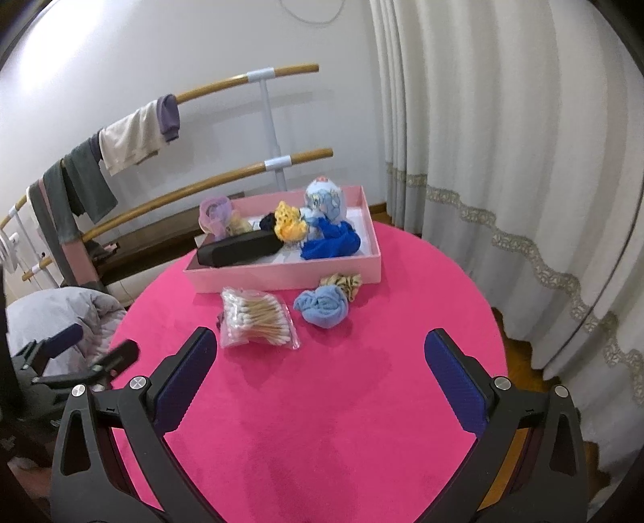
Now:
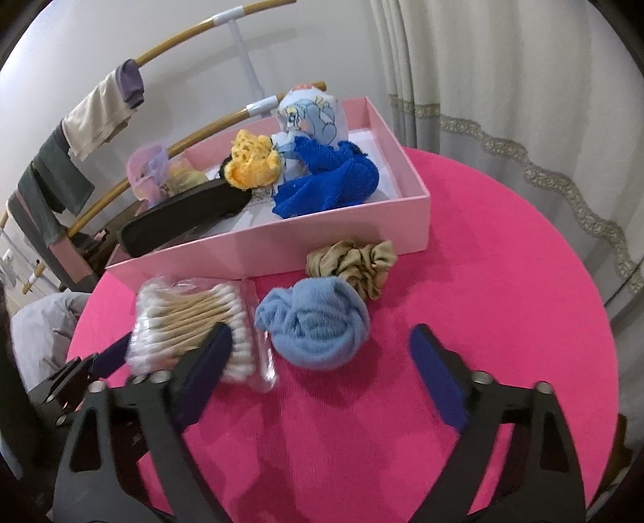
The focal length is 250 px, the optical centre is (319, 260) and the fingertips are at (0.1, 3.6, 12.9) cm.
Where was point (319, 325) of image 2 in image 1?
[327, 303]
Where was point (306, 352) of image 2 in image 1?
[320, 314]
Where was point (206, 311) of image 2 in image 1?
[266, 308]
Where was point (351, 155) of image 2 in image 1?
[347, 230]
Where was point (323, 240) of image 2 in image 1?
[329, 272]
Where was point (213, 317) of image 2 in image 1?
[269, 311]
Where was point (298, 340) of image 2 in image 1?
[317, 309]
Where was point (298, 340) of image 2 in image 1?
[317, 310]
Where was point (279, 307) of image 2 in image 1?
[308, 297]
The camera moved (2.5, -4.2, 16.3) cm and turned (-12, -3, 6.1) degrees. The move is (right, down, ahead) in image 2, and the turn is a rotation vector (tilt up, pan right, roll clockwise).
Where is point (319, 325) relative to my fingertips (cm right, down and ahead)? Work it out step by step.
In image 1: (327, 303)
Lens distortion: small
With the camera's turn undone = (327, 303) rotated by (12, 3, -6.1) degrees = (342, 249)
Parallax in y = 249 - 325 = -76 px
Pixels from centre = 249 - 260 = -11 px
Depth = (focal length · move down - pixels from centre · move ahead) / parallax = (250 · (-4.2) - (-11) · 16.3) / (-76) = (-1050 - (-179.3)) / (-76) = -870.7 / (-76) = 11.5 cm
Right of the camera = (x - centre x) · depth / focal length = (319 - 319) · 11.5 / 250 = 0.0 cm
Down from the camera = (y - centre y) · depth / focal length = (325 - 260) · 11.5 / 250 = 3.0 cm
Offset = (right, down, depth) - fingertips = (0.0, 3.0, 11.5) - (0.1, 3.6, 12.9) = (-0.1, -0.6, -1.4) cm
Between the fingers? yes
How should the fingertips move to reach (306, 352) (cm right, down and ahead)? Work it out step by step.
In image 1: (320, 314)
Lens distortion: small
With the camera's turn undone = (320, 314) rotated by (12, 3, -6.1) degrees = (336, 260)
Parallax in y = 260 - 352 = -92 px
Pixels from centre = 260 - 260 = 0 px
Depth = (focal length · move down - pixels from centre · move ahead) / parallax = (250 · (-4.2) - 0 · 16.3) / (-92) = (-1050 - 0) / (-92) = -1050 / (-92) = 11.4 cm
Right of the camera ≈ -0.6 cm
Down from the camera ≈ 4.4 cm
Offset = (right, down, depth) - fingertips = (-0.6, 4.4, 11.4) - (0.1, 3.6, 12.9) = (-0.7, 0.8, -1.5) cm
Between the fingers? yes
